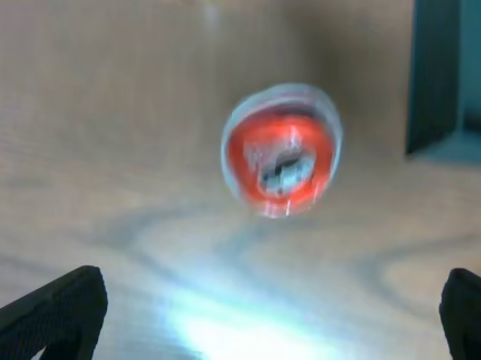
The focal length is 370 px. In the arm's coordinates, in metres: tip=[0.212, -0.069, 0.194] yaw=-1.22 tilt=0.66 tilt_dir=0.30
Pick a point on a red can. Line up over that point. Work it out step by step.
Red can: at (282, 165)
Spot straight below the gripper: (258, 249)
Offset right in the picture ≈ 0.011 m
Offset up in the picture ≈ 0.051 m
Picture right, in the arm's axes = (cos(yaw), sin(yaw)) = (cos(-1.22), sin(-1.22)) = (0.344, -0.939)
Picture up, in the arm's axes = (-sin(yaw), cos(yaw)) = (0.939, 0.344)
Move = offset right * picture right + offset up * picture up = 0.011 * (0.344, -0.939) + 0.051 * (0.939, 0.344) = (0.052, 0.007) m
New position = tip + move = (0.212, -0.069) + (0.052, 0.007) = (0.264, -0.062) m
Length of the move = sqrt(0.052^2 + 0.007^2) = 0.052 m
Lined up before the move (within 0.02 m)? 0.052 >= 0.02, so no
